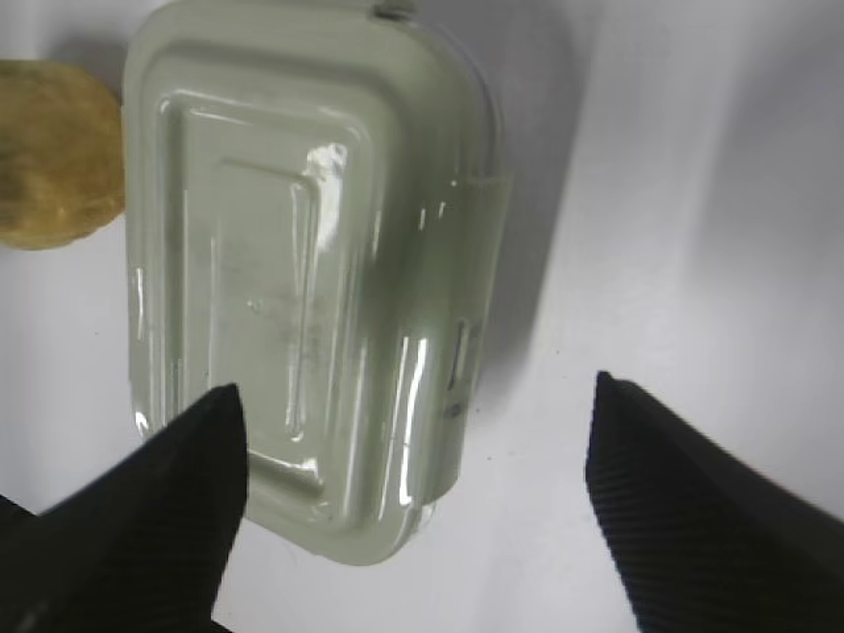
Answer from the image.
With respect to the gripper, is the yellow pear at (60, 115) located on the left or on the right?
left
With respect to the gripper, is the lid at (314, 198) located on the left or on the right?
left
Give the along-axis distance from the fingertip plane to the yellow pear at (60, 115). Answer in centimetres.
~13.1 cm
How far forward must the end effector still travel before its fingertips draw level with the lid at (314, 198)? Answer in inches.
~1.9 in
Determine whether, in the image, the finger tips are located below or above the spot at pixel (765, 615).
above
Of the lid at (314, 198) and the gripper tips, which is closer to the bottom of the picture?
the gripper tips
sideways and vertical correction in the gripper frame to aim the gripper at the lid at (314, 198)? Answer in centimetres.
left 2.3 cm and up 3.1 cm
